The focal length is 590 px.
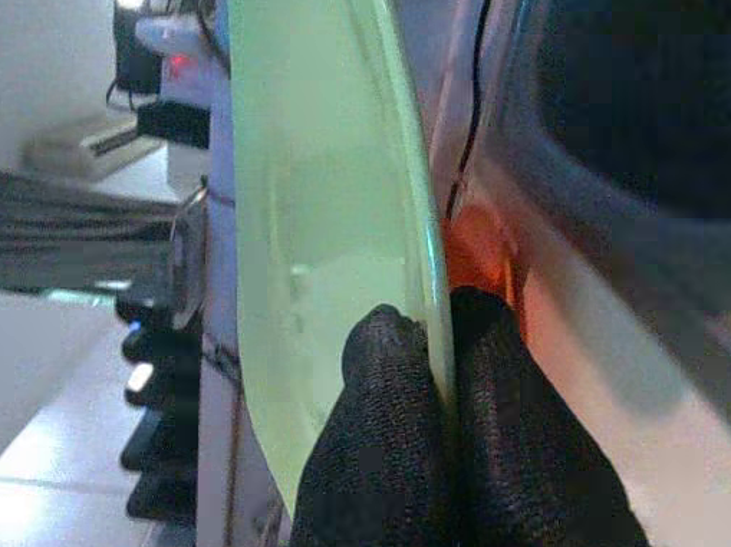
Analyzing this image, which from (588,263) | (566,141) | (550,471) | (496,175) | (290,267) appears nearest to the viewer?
(550,471)

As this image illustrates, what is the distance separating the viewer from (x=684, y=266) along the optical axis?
0.619 ft

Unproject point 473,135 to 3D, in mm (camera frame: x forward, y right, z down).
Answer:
(512, 95, -121)

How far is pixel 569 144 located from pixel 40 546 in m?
0.867

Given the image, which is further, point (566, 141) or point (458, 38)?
point (458, 38)

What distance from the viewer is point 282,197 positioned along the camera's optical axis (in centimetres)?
20.7

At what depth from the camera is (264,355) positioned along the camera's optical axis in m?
0.234

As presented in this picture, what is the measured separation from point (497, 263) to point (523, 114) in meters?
0.114

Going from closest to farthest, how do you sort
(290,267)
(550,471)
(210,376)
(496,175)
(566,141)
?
(550,471) < (290,267) < (566,141) < (496,175) < (210,376)

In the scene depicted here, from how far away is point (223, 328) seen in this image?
59.0cm

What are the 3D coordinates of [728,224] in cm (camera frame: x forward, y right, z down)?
(17.0, 11.0, -1.5)

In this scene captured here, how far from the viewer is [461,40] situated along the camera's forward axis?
1.634ft

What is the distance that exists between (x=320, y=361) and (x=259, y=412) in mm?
52

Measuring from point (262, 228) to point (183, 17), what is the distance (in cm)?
37.8

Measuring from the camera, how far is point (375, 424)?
0.218ft

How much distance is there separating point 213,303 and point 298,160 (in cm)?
41.1

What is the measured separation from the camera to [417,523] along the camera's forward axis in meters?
0.057

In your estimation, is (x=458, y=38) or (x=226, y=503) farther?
(x=226, y=503)

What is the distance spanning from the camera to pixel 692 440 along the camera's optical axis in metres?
0.167

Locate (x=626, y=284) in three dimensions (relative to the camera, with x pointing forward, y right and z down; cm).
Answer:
(22.3, 10.2, 0.5)

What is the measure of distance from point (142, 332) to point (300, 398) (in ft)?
1.714

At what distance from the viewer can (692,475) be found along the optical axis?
6.43 inches

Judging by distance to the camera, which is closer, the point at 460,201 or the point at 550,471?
the point at 550,471
